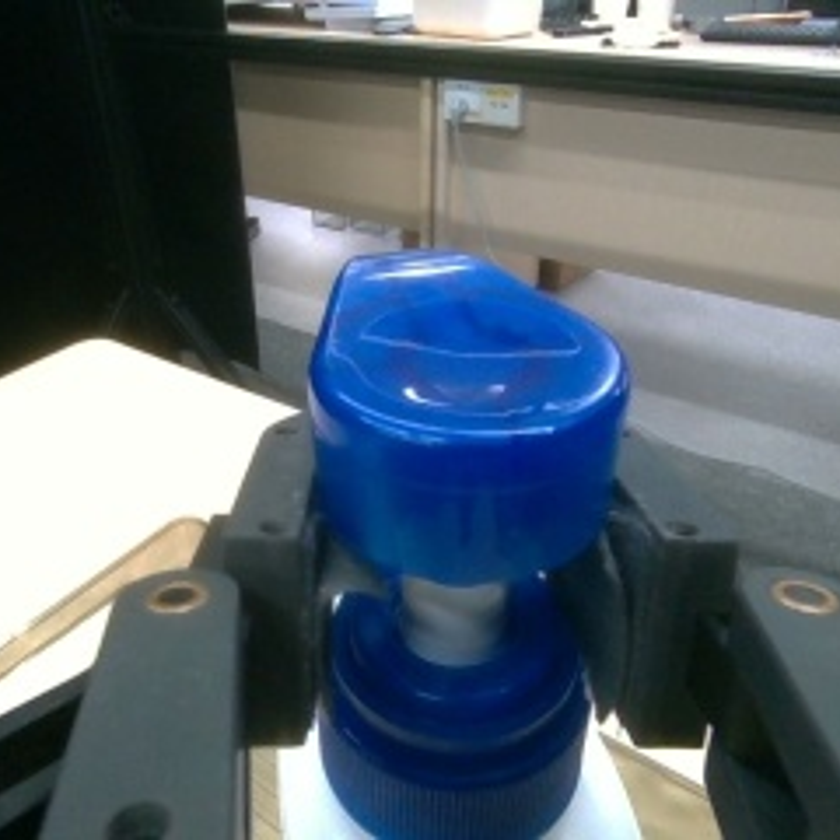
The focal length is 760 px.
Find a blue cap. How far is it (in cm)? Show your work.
Position in the image: (481, 495)
Endpoints: (313, 393), (612, 448)
Size in the image = sqrt((612 - 313)^2 + (448 - 393)^2) = 304 px
True size: about 3.1 cm
Depth = focal length * true size / size in the image = 760 * 3.1 / 304 = 7.8 cm
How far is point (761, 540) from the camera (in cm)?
134.2
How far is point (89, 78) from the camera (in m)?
1.325
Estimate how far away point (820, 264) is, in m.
1.300
